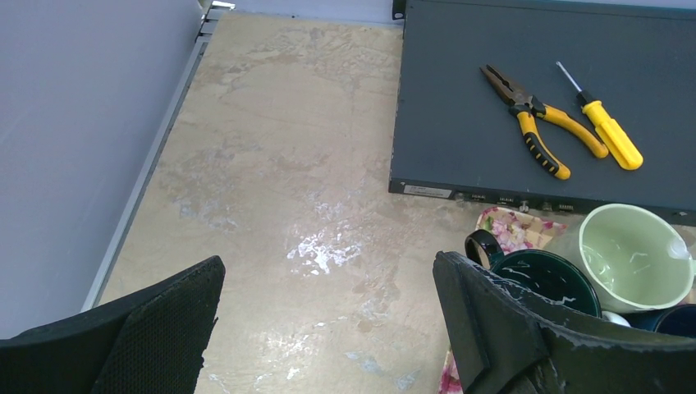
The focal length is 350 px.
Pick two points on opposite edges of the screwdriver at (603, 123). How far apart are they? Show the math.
True size ≈ 15.2 cm
Endpoints: (558, 61), (637, 169)
Size in the image = √((637 - 558)² + (169 - 61)²) = 134 px
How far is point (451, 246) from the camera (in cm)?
38.1
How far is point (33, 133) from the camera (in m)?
0.318
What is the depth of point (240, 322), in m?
0.356
